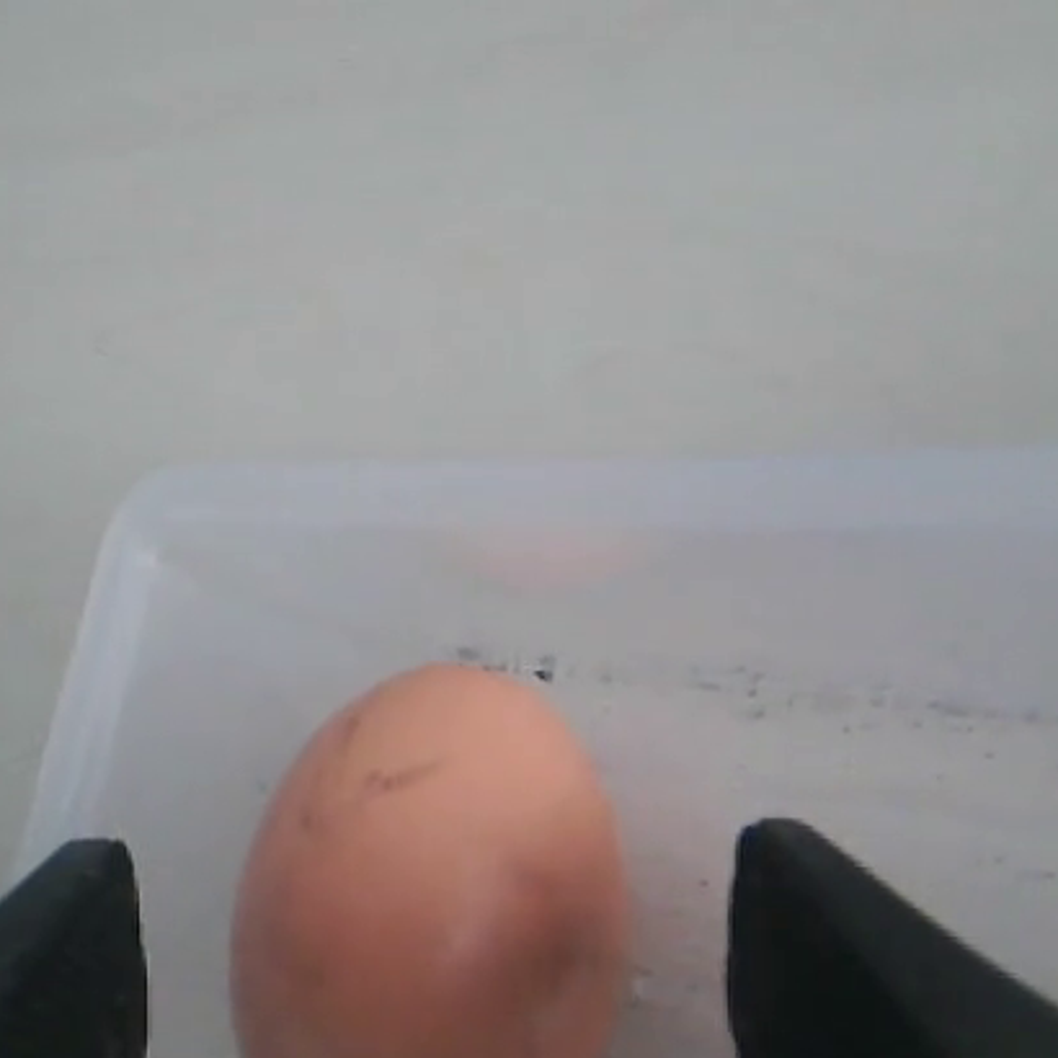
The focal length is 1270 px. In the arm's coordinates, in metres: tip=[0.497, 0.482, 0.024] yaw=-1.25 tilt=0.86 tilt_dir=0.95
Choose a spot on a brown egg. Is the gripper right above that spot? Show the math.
Brown egg: pixel (424, 940)
Going straight down, the gripper lands at: (440, 929)
Gap right in the picture ~ -0.002 m
Gap up in the picture ~ -0.002 m
Picture right, in the arm's axes = (cos(yaw), sin(yaw)) = (cos(-1.25), sin(-1.25)) = (0.315, -0.949)
Picture up, in the arm's axes = (-sin(yaw), cos(yaw)) = (0.949, 0.315)
Move = gap right * picture right + gap up * picture up = -0.002 * (0.315, -0.949) + (-0.002) * (0.949, 0.315) = (-0.003, 0.001) m
Goal = tip + move = (0.497, 0.482) + (-0.003, 0.001) = (0.494, 0.483) m
Length of the move = sqrt((-0.003)**2 + 0.001**2) = 0.003 m
Lined up (within 0.02 m)? 0.003 < 0.02, so yes
